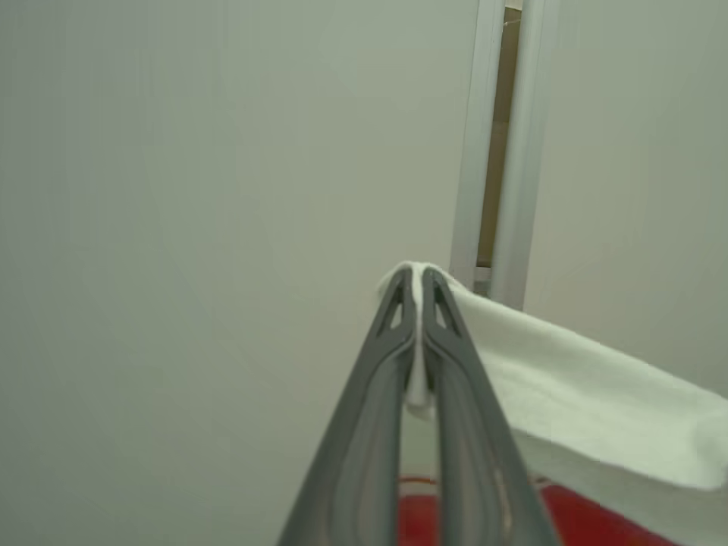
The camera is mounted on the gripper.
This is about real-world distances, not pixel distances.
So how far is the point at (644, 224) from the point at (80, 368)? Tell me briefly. Approximately 58.8 centimetres.
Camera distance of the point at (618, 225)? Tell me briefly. I'd say 37.9 centimetres.
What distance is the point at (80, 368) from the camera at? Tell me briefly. I'd say 36.1 centimetres.
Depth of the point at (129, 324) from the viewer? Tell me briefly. Looks like 36.1 centimetres.
